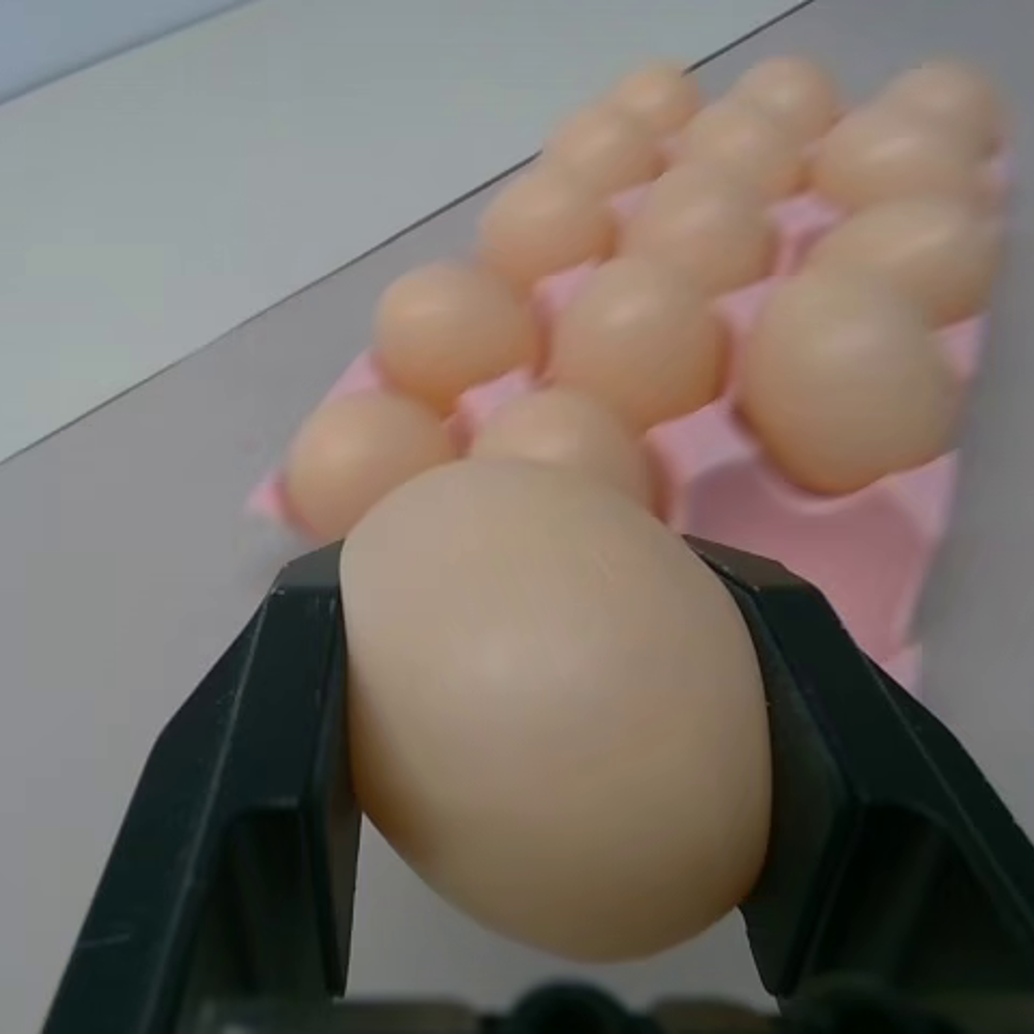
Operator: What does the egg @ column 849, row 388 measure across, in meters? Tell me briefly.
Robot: The estimated width of the egg @ column 849, row 388 is 0.036m.
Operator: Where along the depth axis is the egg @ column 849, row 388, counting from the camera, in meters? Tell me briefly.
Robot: From the viewpoint of this photo, the egg @ column 849, row 388 is 0.155m away.
